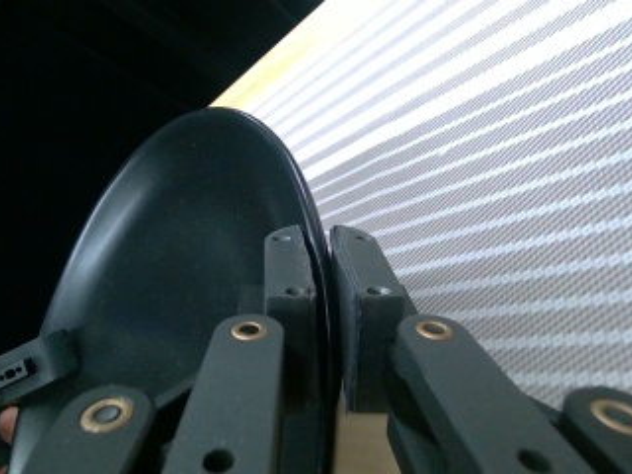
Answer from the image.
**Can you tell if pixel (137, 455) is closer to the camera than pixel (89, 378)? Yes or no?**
Yes.

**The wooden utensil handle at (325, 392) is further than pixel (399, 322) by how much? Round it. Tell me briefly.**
There isn't a wooden utensil handle in this view.

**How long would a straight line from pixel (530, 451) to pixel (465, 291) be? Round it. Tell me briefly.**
Around 14 cm.

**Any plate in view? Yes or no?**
Yes.

